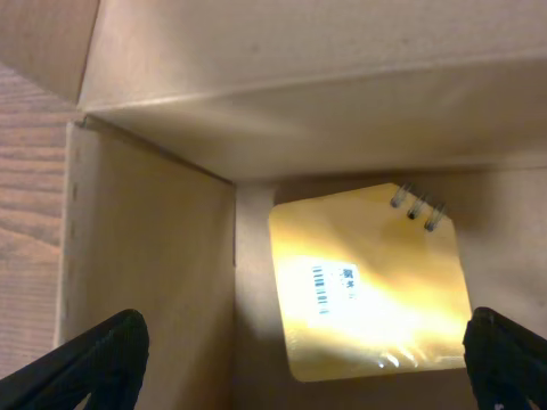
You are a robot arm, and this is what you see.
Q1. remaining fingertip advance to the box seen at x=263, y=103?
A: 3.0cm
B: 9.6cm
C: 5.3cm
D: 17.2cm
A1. A

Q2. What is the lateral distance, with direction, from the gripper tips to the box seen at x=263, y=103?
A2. 1.0cm to the left.

